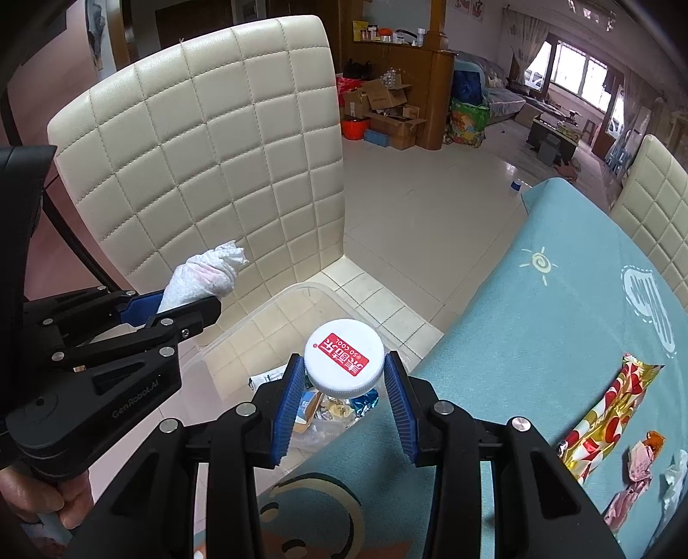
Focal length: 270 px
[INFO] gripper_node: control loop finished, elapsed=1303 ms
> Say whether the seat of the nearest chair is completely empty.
No, a container is on it.
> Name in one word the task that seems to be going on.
Tidying
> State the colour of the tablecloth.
Teal blue
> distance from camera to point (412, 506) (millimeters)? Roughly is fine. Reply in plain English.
Approximately 105 mm.
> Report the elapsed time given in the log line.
1303 ms
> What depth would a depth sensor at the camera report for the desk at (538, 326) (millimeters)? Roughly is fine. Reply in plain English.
I'd estimate 162 mm.
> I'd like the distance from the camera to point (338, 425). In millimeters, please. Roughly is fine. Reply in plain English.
372 mm from the camera.
